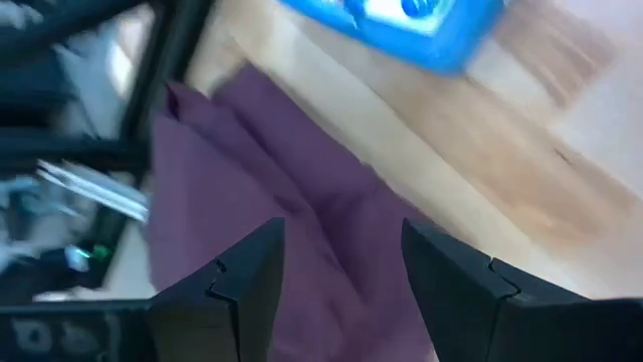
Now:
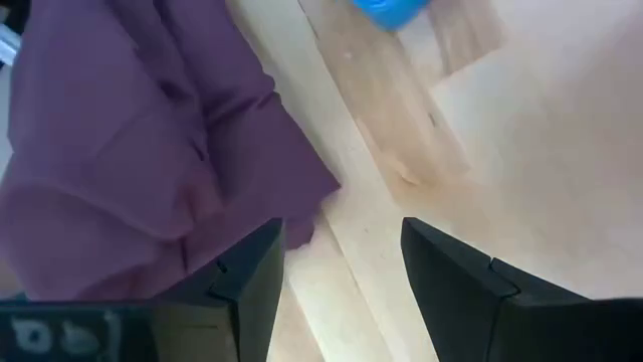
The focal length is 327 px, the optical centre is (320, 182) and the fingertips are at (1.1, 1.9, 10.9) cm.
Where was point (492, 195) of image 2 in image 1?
out of view
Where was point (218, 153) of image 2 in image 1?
[345, 253]
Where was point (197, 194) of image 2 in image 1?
[342, 300]
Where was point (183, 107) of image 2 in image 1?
[302, 218]
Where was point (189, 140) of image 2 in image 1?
[320, 252]
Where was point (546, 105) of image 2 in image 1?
out of view
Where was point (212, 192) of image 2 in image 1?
[355, 299]
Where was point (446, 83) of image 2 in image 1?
[565, 118]
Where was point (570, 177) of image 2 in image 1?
out of view
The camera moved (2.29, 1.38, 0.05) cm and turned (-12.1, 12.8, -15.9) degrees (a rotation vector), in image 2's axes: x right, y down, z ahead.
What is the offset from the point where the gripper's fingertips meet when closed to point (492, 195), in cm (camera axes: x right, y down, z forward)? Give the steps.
Same point in image 1: out of view, so can't triangulate
Estimated depth ≈ 16.3 cm
Right of the camera = (x − centre x) × depth ÷ focal length = (492 − 320) × 16.3 ÷ 327 = 8.6 cm
Down from the camera = (y − centre y) × depth ÷ focal length = (195 − 182) × 16.3 ÷ 327 = 0.6 cm
From the fingertips = (right, down, depth) − fingertips = (8.6, 0.6, 16.3) − (1.1, 1.9, 10.9) = (7.5, -1.3, 5.4) cm
If I closed now, would that point be between the fingertips? no
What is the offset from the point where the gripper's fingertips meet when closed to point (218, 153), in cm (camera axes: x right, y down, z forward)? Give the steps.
Same point in image 1: (345, 253)
Lens distortion: small
Corrected for the turn = (345, 253) rotated by (12.1, -12.8, 15.9) degrees = (262, 178)
Disparity in x = 262 − 218 = 44 px
Pixels from centre = 262 − 320 = -58 px
Depth = (focal length × move right − pixels from centre × move ahead) ÷ disparity = (327 × 2.29 − (-58) × 0.05) ÷ 44 = (748.83 − (-2.9)) ÷ 44 = 751.73 ÷ 44 = 17.1 cm
Right of the camera = (x − centre x) × depth ÷ focal length = (218 − 320) × 17.1 ÷ 327 = -5.3 cm
Down from the camera = (y − centre y) × depth ÷ focal length = (153 − 182) × 17.1 ÷ 327 = -1.5 cm
From the fingertips = (right, down, depth) − fingertips = (-5.3, -1.5, 17.1) − (1.1, 1.9, 10.9) = (-6.4, -3.4, 6.2) cm
If I closed now, would that point be between the fingertips? no
